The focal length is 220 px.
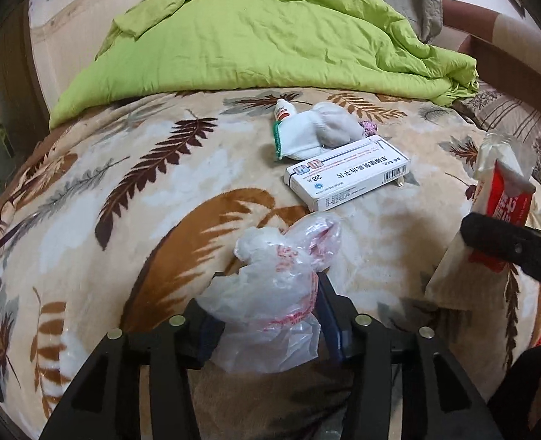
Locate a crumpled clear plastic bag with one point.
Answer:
(276, 287)

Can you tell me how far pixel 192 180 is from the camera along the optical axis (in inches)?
7.44

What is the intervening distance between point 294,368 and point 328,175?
140 millimetres

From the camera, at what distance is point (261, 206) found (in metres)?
0.169

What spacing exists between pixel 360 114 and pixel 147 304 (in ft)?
1.237

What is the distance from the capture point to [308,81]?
0.387 m

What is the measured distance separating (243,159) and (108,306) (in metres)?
0.177

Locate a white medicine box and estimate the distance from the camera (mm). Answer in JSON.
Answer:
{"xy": [347, 171], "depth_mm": 170}

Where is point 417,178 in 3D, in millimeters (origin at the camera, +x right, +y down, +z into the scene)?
(161, -45, 199)

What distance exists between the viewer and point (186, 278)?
0.123m

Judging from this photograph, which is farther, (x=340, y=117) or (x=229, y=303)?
(x=340, y=117)

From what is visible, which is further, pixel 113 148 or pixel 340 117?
pixel 113 148

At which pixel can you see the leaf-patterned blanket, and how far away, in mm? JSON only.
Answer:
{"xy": [128, 204], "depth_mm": 160}

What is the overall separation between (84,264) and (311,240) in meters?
0.161

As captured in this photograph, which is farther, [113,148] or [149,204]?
[113,148]

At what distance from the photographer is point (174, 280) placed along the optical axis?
121mm

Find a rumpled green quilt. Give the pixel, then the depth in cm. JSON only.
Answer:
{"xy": [272, 42], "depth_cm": 39.0}

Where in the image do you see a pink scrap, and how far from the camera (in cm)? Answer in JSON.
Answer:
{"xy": [369, 127], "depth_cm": 24.0}

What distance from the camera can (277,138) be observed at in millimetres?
188

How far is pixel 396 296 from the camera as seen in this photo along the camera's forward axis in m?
0.114

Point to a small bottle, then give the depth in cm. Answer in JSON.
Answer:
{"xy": [283, 110], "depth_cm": 24.5}

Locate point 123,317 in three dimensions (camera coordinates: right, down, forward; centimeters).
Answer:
(-8.7, 5.8, 9.9)

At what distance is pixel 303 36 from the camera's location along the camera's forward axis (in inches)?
15.40
